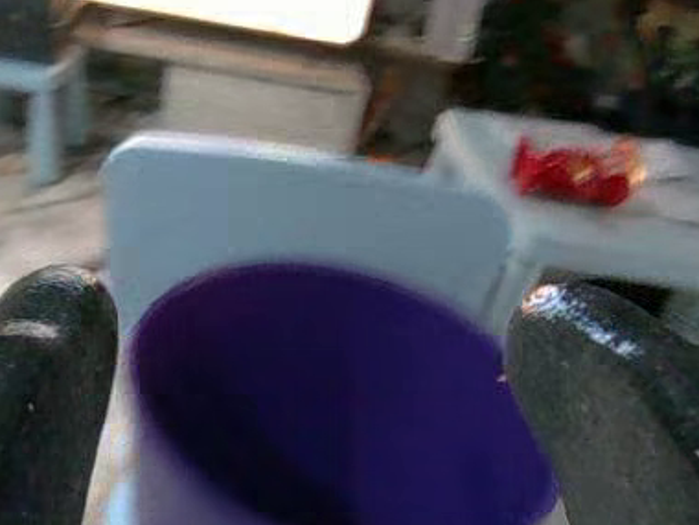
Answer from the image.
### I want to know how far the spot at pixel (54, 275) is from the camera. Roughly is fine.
about 3 in

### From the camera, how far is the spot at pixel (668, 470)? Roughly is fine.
about 3 in

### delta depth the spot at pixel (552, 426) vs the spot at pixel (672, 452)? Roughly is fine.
about 1 in

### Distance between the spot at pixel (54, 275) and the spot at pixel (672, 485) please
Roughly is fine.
about 3 in

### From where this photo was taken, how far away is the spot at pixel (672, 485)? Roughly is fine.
about 3 in

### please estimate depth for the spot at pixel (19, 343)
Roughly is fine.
about 3 in

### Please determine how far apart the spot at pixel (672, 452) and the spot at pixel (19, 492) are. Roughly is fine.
about 2 in

